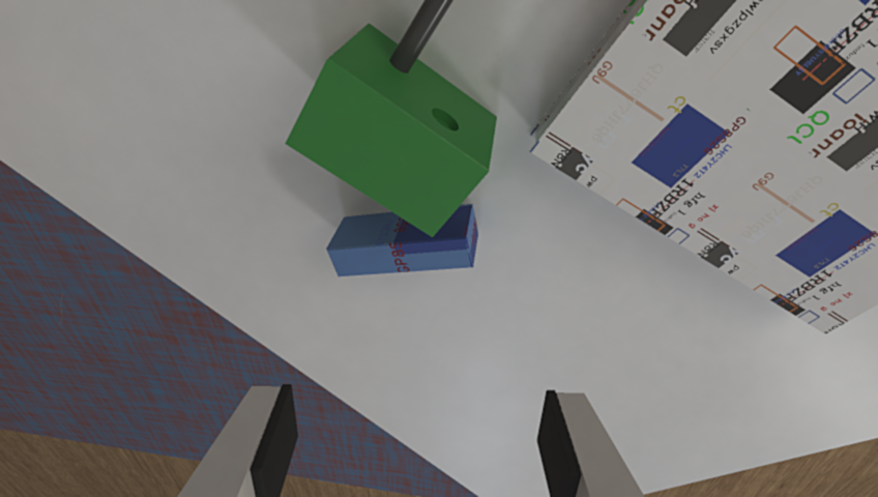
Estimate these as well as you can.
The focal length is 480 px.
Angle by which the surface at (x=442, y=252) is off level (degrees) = 0
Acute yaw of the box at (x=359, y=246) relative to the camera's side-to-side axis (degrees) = 12
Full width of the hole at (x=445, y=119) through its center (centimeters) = 1.2
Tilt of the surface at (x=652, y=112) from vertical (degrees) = 90
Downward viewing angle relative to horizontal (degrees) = 52
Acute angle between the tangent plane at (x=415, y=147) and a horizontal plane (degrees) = 0
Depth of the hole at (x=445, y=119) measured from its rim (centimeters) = 0.4
